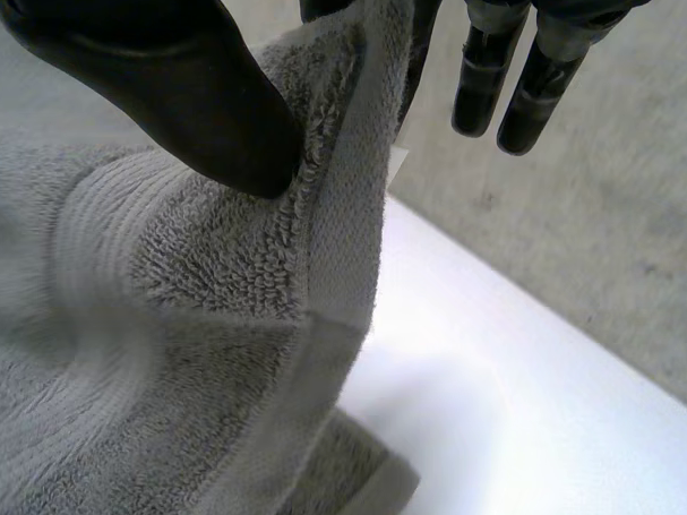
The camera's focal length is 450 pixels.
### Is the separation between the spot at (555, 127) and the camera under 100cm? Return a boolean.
true

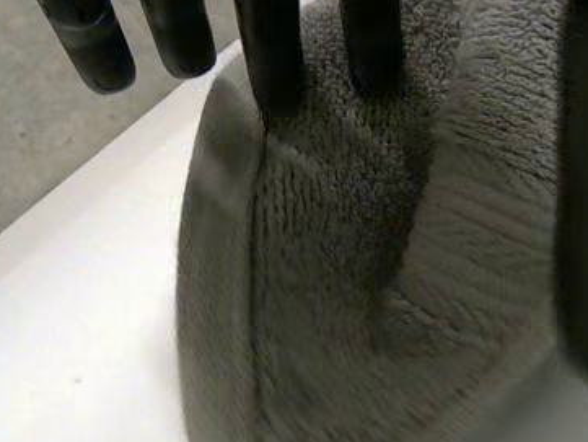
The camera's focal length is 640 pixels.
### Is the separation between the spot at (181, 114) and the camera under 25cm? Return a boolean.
false

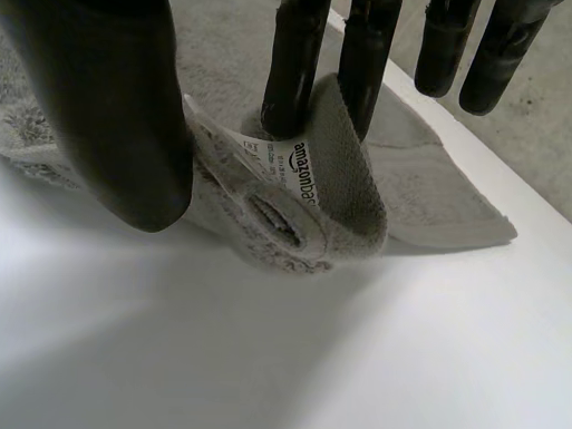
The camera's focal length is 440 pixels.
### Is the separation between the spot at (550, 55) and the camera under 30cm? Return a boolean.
false

